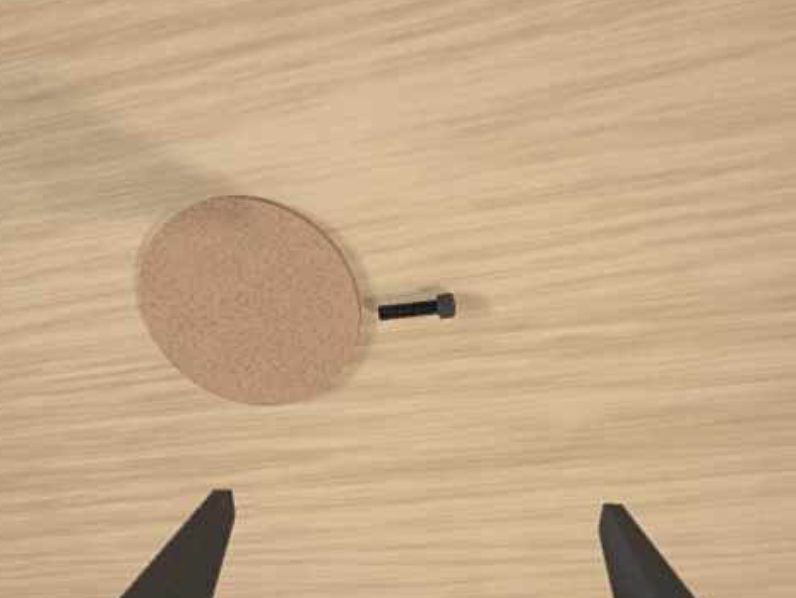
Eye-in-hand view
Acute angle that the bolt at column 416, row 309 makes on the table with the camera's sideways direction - 10°
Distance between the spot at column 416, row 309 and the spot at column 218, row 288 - 7.6 cm
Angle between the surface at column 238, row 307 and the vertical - 90°
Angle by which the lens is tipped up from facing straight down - 24°
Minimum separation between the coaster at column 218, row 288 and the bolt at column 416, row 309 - 0.8 cm
